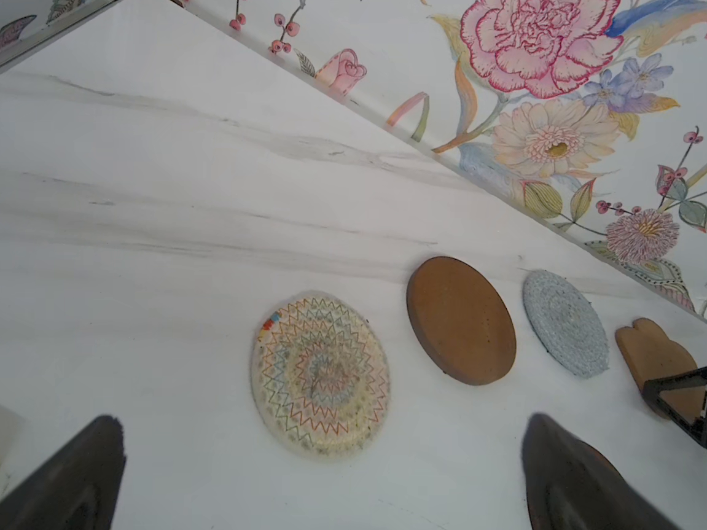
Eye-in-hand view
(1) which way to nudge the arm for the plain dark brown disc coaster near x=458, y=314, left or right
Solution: right
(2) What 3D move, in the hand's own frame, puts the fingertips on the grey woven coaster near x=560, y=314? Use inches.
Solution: 9.6 in to the right, 7.7 in down and 10.6 in forward
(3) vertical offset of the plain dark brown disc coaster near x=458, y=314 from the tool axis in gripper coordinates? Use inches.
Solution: 6.1 in down
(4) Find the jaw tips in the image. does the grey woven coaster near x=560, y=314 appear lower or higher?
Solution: higher
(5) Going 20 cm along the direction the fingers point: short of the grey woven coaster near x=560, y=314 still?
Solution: yes
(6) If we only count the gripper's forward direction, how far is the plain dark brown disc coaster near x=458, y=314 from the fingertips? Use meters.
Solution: 0.222 m
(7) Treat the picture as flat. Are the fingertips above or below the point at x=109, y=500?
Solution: above
